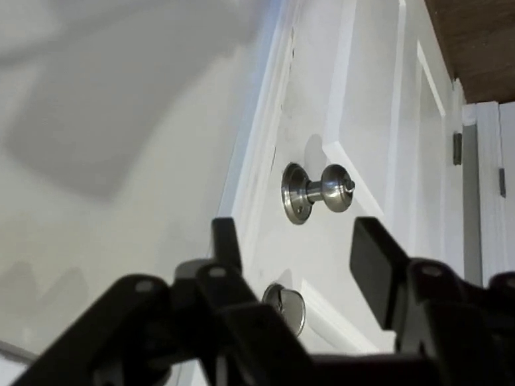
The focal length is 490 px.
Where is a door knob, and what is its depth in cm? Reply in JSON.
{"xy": [331, 191], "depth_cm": 51.9}
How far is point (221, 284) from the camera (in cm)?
12.1
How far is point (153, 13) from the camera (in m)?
0.371
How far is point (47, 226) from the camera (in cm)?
27.7
